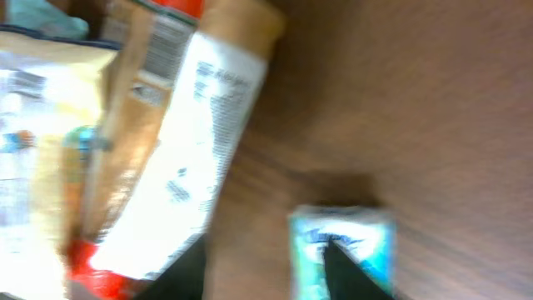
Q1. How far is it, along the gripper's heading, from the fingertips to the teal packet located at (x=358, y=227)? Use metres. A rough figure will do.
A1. 0.04

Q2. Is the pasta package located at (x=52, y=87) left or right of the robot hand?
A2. left

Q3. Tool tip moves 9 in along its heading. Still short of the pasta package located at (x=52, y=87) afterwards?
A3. no

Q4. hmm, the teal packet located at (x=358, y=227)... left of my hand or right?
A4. right

